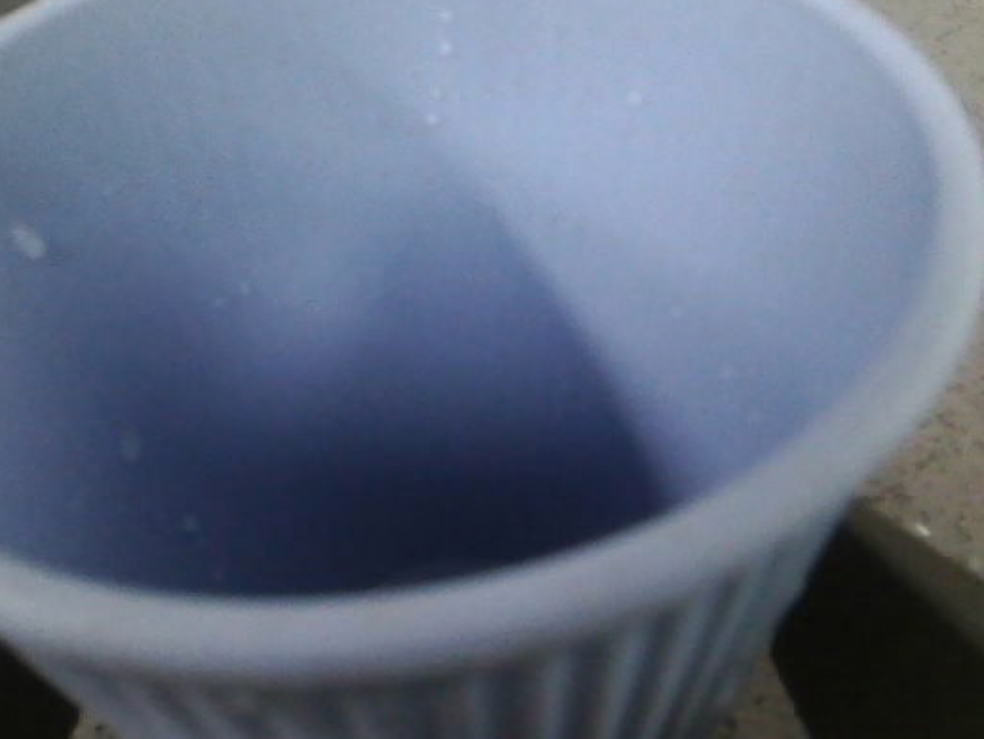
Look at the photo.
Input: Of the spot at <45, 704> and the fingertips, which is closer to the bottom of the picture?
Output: the spot at <45, 704>
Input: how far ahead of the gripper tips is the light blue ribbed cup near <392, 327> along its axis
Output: 8 mm
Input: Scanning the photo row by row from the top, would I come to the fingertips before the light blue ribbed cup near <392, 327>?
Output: no
